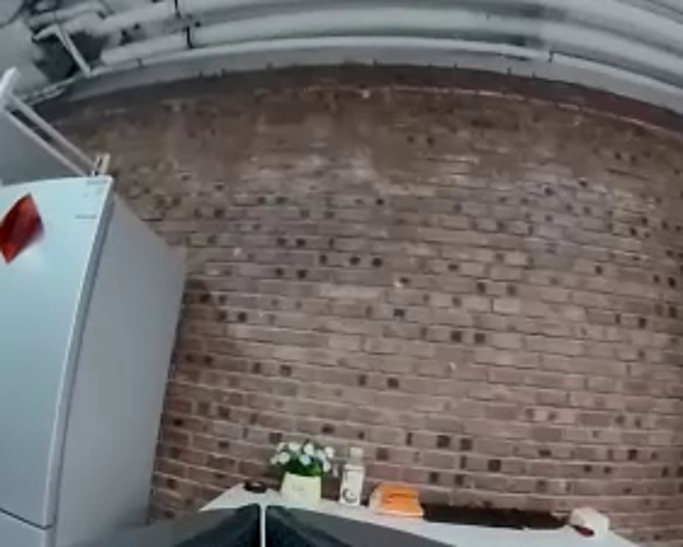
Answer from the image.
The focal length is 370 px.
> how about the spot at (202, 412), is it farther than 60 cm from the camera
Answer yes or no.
Yes
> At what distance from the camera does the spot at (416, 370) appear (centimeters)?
It's 119.5 cm away.
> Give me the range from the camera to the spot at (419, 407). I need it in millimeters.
I'd say 1156 mm.
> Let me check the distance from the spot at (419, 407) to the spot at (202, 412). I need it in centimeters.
The distance is about 74.4 cm.
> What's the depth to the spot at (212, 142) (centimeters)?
About 153.6 cm from the camera.
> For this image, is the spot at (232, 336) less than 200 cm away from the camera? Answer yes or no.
Yes
